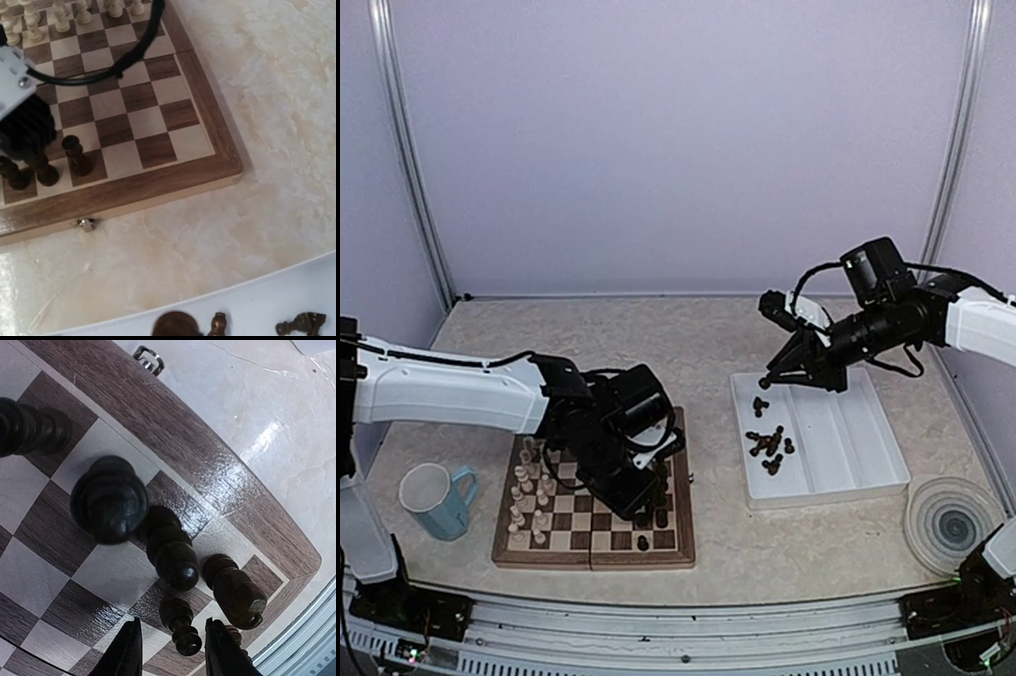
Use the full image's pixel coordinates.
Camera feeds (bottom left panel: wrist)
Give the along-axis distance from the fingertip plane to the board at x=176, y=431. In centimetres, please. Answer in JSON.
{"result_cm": 3.3}
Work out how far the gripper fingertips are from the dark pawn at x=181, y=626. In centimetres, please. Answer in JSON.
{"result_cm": 0.5}
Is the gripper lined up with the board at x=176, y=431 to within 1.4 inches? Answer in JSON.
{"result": false}
